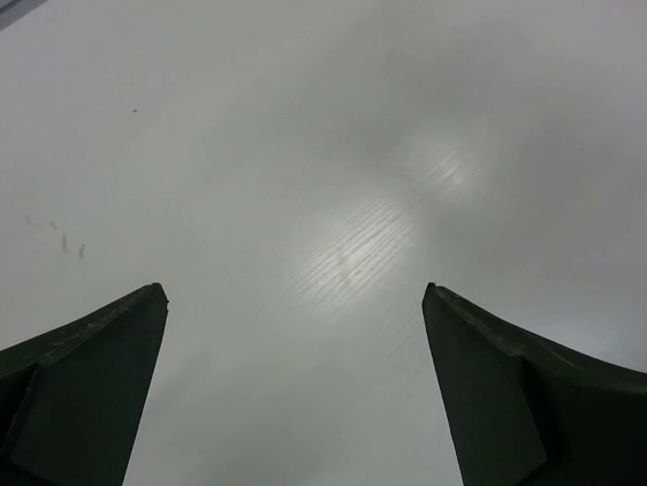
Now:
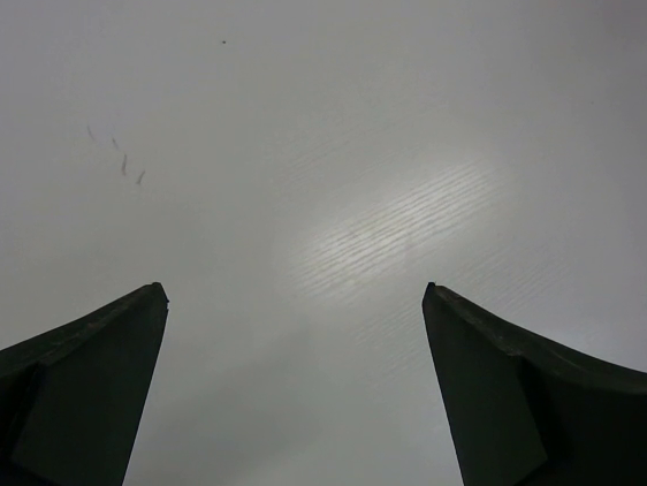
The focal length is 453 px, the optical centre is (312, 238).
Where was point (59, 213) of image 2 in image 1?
[12, 300]
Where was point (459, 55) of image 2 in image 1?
[354, 73]
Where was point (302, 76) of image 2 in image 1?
[211, 126]
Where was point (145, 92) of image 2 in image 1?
[71, 172]
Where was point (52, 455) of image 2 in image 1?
on the gripper
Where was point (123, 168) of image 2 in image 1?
[64, 246]
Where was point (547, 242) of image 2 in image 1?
[470, 228]
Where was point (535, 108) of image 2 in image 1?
[435, 106]
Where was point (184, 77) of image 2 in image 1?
[104, 151]
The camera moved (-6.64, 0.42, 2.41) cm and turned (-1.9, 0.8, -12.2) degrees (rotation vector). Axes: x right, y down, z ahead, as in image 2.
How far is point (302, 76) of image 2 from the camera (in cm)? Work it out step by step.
In image 1: (211, 126)
Lens distortion: small
Without the rotation = (211, 126) rotated by (1.9, -0.8, 12.2) degrees = (231, 90)
Disparity in x = 231 - 302 = -71 px
Pixels from centre = 231 - 312 = -81 px
Depth = (focal length * move right - pixels from centre * move ahead) / disparity = (453 * (-6.64) - (-81) * 2.41) / (-71) = (-3007.92 - (-195.21)) / (-71) = -2812.71 / (-71) = 39.6 cm
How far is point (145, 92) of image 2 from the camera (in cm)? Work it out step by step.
In image 1: (71, 172)
Lens distortion: small
Without the rotation = (71, 172) rotated by (1.9, -0.8, 12.2) degrees = (82, 105)
Disparity in x = 82 - 145 = -63 px
Pixels from centre = 82 - 312 = -230 px
Depth = (focal length * move right - pixels from centre * move ahead) / disparity = (453 * (-6.64) - (-230) * 2.41) / (-63) = (-3007.92 - (-554.3)) / (-63) = -2453.62 / (-63) = 38.9 cm
